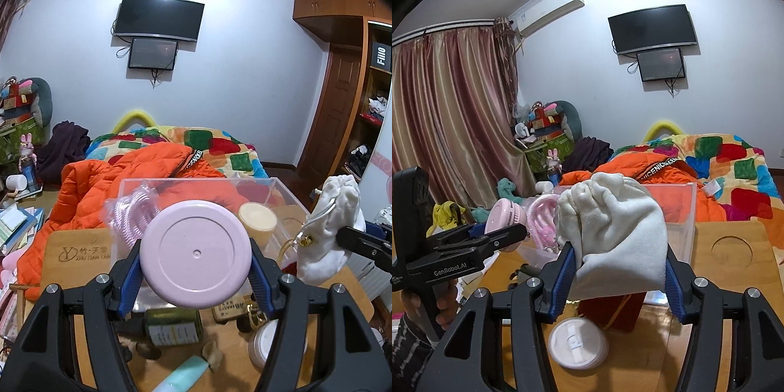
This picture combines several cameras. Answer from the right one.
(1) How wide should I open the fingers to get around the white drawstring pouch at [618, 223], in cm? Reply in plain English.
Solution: The real-world width of the white drawstring pouch at [618, 223] is close to 7.0 cm.
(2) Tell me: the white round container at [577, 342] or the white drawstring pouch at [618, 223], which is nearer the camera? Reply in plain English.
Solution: Between the white round container at [577, 342] and the white drawstring pouch at [618, 223], the one more in the foreground is the white drawstring pouch.
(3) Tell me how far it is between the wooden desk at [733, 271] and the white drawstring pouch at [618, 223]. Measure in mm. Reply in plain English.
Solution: A string stretched from the wooden desk at [733, 271] to the white drawstring pouch at [618, 223] would measure 210 mm.
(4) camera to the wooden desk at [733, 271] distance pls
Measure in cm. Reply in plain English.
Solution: The wooden desk at [733, 271] is at a depth of 21.0 cm.
